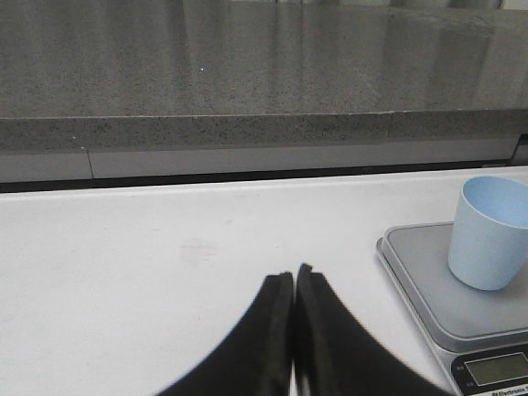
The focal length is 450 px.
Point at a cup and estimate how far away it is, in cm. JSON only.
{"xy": [513, 206], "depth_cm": 40.4}
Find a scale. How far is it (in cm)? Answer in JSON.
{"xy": [507, 347], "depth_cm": 37.8}
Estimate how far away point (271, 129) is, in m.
0.550
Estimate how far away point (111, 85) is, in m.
0.577
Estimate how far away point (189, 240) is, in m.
0.491
